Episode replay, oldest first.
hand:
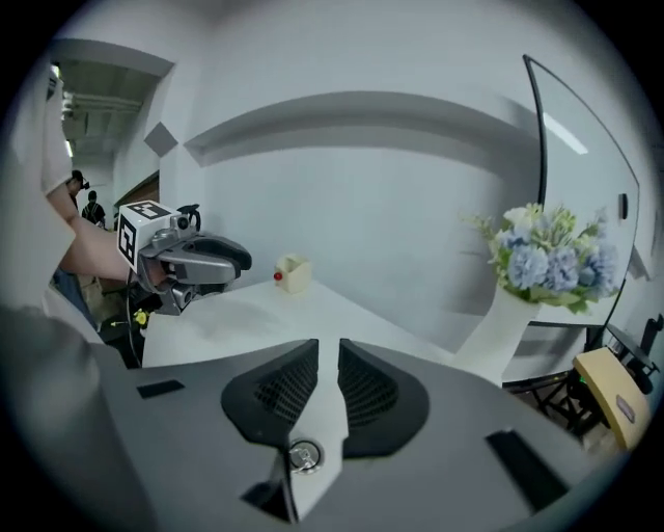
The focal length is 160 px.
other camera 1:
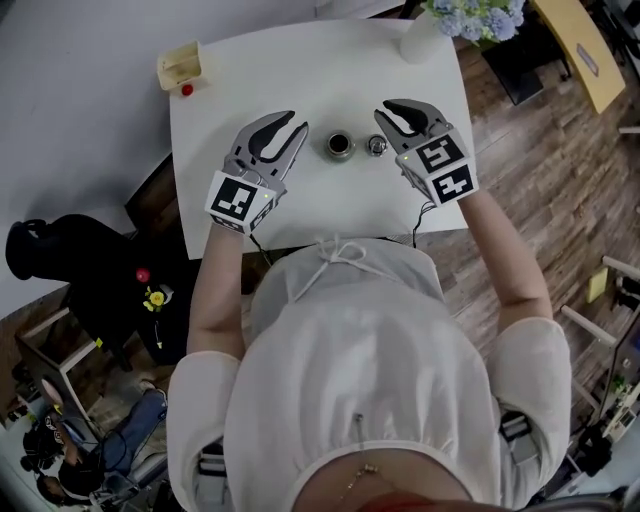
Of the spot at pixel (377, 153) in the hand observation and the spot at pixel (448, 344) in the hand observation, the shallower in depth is the spot at pixel (377, 153) in the hand observation.
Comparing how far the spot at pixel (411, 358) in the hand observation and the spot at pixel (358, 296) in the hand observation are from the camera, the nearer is the spot at pixel (411, 358) in the hand observation.
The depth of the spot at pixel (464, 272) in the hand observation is 60.6 centimetres.
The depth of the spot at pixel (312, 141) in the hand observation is 61.5 centimetres.
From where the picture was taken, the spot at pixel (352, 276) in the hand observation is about 77.5 centimetres away.
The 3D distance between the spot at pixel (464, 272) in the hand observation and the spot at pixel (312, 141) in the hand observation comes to 93.3 centimetres.
